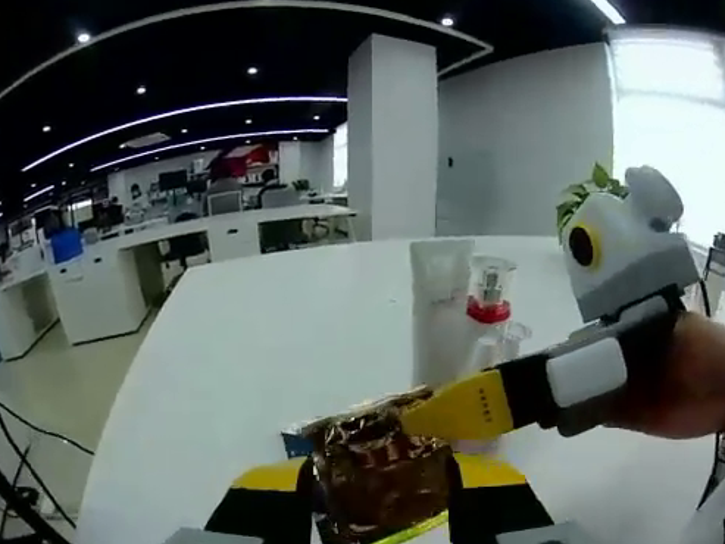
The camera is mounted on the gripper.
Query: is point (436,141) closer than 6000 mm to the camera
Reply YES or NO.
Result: YES
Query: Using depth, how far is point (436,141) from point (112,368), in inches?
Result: Around 127.8 in.
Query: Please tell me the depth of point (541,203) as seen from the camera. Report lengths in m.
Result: 2.288 m, roughly.
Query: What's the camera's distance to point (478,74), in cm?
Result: About 269.8 cm.
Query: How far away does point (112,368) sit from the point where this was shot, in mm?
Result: 1523 mm or so.
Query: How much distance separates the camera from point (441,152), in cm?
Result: It's roughly 346.4 cm from the lens.
